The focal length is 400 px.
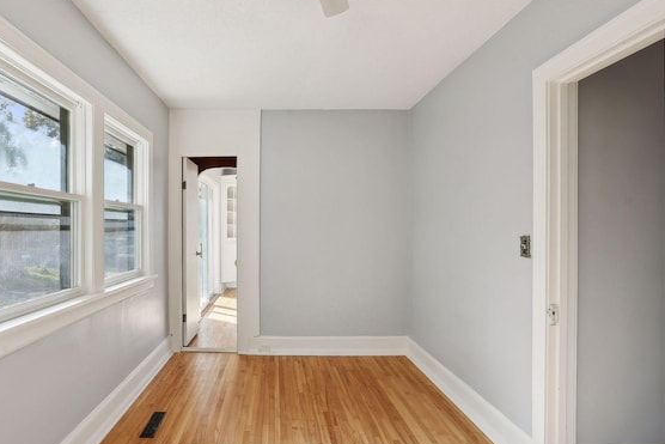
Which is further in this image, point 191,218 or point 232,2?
point 191,218

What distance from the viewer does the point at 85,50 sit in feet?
7.60

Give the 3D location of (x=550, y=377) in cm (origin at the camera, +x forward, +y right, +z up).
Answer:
(187, 106, -76)

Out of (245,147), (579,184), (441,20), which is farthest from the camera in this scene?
(245,147)

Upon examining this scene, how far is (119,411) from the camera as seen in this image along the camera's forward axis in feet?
8.73

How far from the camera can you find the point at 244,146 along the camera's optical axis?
4.05 meters

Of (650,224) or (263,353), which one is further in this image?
(263,353)

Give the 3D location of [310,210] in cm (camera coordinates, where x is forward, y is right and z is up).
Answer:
(404, -22, 12)

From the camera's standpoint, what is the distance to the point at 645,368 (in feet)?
6.31

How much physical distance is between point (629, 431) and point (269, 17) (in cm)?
290

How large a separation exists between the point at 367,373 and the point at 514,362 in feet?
5.22

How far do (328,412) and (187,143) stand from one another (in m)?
2.91

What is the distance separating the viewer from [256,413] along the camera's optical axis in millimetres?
2708

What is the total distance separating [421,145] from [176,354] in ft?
10.3

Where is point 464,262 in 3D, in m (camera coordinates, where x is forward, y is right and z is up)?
(2.79, 0.95, -0.29)

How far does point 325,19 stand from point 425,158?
1.66 meters

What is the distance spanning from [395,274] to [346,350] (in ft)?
2.99

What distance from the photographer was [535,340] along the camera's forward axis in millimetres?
1952

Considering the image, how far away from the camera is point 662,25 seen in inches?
52.1

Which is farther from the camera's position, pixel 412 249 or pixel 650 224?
pixel 412 249

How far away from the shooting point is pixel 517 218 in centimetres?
215

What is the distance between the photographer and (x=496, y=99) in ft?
7.73

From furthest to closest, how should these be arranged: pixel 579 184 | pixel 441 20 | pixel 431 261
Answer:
pixel 431 261 → pixel 441 20 → pixel 579 184
